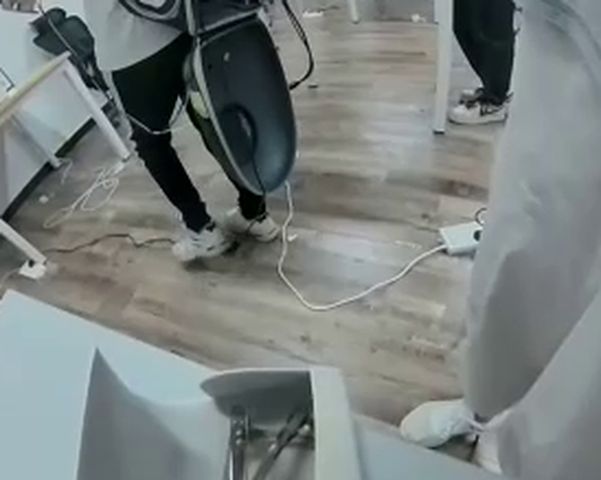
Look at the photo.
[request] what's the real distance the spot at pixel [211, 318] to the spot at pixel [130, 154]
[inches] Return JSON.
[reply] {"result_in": 64.6}
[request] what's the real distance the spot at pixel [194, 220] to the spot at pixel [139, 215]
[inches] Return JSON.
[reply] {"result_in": 22.2}
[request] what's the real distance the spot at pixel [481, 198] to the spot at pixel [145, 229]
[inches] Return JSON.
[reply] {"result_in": 56.5}
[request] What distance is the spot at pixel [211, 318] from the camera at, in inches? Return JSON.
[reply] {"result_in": 42.7}
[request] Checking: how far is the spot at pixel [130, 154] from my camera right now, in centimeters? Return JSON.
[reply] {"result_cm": 216.7}
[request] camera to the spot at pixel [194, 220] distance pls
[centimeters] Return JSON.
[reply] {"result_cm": 125.1}
